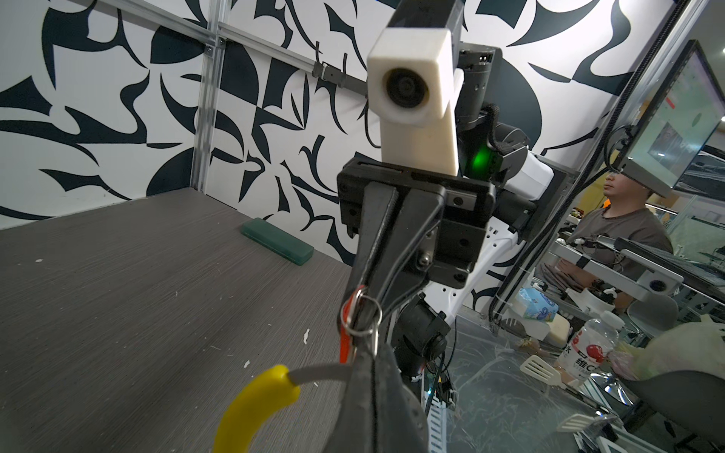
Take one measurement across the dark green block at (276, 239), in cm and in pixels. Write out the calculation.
Real size ≈ 20.0 cm
Edges: (245, 222), (309, 258)
Size in pixels = √((309 - 245)² + (258 - 222)²) = 73 px
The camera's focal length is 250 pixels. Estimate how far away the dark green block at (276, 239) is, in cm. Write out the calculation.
Distance = focal length × real size / size in pixels = 250 × 20.0 / 73 = 68.5 cm
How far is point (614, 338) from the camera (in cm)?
60.0
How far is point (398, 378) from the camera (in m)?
0.074
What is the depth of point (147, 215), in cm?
61.4
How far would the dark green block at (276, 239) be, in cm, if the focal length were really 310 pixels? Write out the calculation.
Distance = focal length × real size / size in pixels = 310 × 20.0 / 73 = 84.9 cm
